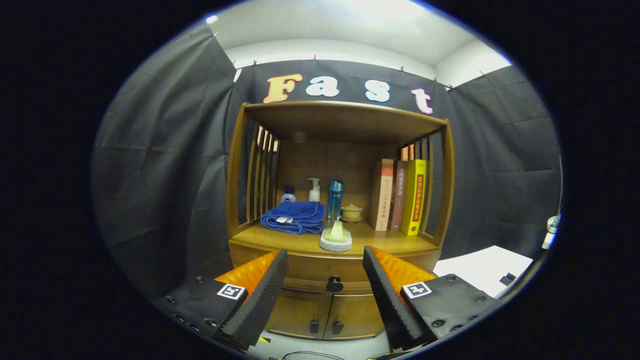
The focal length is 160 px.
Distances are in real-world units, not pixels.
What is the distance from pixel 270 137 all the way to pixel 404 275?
63.4 centimetres

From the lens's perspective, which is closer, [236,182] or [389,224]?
[236,182]

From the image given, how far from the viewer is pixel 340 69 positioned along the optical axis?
120.9 cm

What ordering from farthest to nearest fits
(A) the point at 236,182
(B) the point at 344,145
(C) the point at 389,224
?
(B) the point at 344,145
(C) the point at 389,224
(A) the point at 236,182

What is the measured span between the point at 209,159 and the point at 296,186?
0.692 metres

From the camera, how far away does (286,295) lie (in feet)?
1.039

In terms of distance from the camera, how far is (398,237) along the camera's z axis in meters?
0.452

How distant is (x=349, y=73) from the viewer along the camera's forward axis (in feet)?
3.960

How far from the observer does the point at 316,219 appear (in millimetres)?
496

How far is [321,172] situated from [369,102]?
966mm

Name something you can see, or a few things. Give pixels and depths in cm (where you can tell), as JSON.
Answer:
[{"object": "countertop", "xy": [385, 243], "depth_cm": 41.4}, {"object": "closed drawer", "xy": [320, 273], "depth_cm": 33.8}, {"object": "tall blue bottle", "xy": [334, 199], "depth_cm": 66.2}, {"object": "wooden cabinet", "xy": [240, 175]}, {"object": "sponge", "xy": [335, 240], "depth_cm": 36.4}, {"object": "folded blue towel", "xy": [294, 217], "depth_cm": 48.4}]

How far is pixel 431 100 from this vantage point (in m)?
1.193

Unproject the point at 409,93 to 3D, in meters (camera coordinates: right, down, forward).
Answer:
(0.835, -1.054, 1.206)

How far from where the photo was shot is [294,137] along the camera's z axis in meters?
0.656

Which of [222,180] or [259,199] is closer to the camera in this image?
[259,199]

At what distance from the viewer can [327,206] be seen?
0.715 metres

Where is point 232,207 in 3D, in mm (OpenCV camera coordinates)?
(-236, 60, 368)

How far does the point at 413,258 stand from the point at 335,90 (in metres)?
1.434
